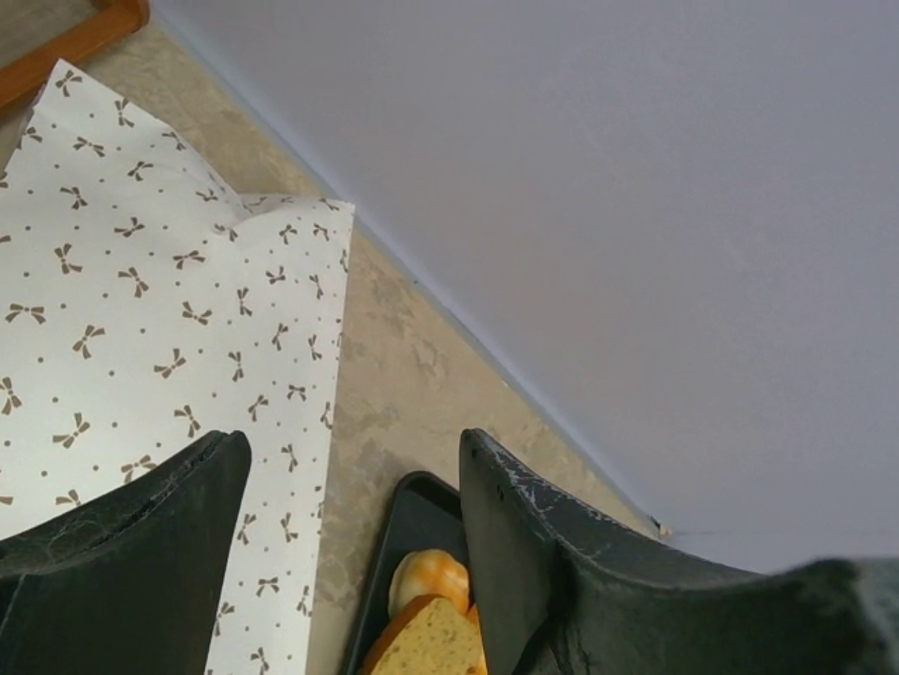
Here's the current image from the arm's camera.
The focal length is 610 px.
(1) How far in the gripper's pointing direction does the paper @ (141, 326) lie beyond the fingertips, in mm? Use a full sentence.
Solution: In the pointing direction, the distance still to close between the jaws and the paper @ (141, 326) is 141 mm.
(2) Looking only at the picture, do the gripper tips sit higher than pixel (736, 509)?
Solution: Yes.
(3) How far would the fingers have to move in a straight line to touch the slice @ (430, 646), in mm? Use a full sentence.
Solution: The separation between the fingertips and the slice @ (430, 646) measures 392 mm.
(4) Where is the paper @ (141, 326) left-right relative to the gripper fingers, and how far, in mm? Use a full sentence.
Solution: Laterally, the paper @ (141, 326) lies away from the gripper tips by 120 mm to the left.
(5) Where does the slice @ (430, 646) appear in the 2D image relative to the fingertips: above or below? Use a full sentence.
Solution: The slice @ (430, 646) appears below the fingertips in the 2D image.
